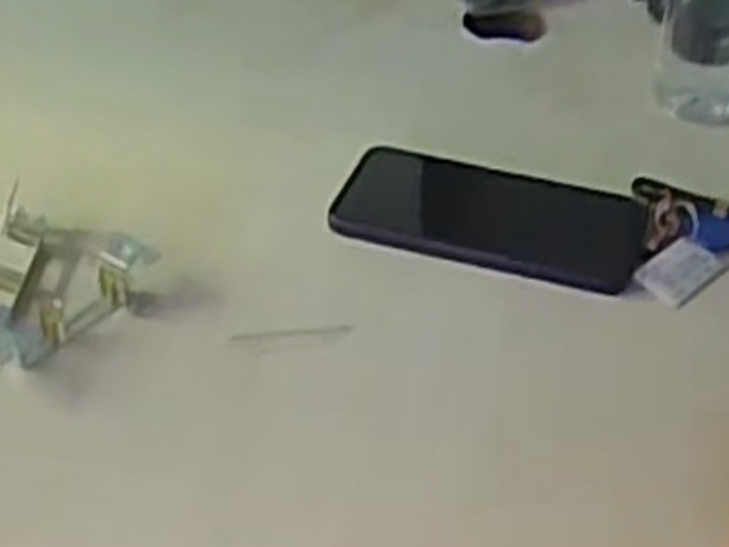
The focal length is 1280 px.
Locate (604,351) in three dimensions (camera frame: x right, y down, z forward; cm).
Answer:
(12.2, 3.9, 64.5)

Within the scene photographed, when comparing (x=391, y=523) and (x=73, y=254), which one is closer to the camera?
(x=391, y=523)

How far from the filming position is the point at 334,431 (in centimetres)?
62.6

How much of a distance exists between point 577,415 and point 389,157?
21.7cm

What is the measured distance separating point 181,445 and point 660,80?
0.408 m

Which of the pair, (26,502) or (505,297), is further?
(505,297)

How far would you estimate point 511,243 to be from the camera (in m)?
0.688

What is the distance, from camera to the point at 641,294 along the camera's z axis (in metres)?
0.673

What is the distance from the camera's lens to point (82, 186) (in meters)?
0.812

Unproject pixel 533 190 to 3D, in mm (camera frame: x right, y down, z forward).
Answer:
(96, -47, 731)

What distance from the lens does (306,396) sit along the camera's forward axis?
0.636 metres

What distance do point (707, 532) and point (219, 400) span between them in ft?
0.785

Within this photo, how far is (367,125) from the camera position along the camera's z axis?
0.806 meters

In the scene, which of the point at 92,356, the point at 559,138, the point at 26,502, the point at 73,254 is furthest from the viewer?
the point at 559,138

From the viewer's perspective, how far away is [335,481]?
0.608m

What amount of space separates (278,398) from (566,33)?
39.2 cm

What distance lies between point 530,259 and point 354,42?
0.297 meters

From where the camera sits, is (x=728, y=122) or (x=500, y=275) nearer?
(x=500, y=275)

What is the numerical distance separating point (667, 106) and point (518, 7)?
16.4cm

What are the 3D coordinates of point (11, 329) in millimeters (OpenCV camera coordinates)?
(-170, 27, 631)

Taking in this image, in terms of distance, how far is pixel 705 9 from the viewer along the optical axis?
81.8 cm

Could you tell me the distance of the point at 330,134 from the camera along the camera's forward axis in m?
0.803

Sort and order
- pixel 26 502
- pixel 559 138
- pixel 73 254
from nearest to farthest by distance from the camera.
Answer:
pixel 26 502
pixel 73 254
pixel 559 138
